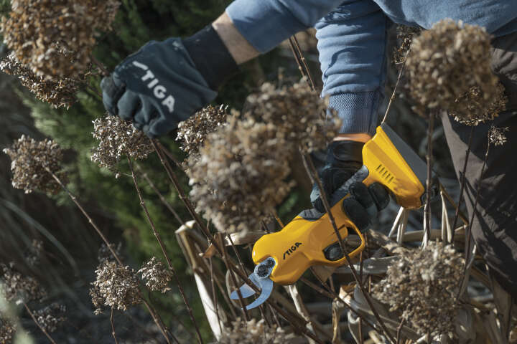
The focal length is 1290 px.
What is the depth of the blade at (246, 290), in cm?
177.0
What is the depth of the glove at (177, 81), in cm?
172.0
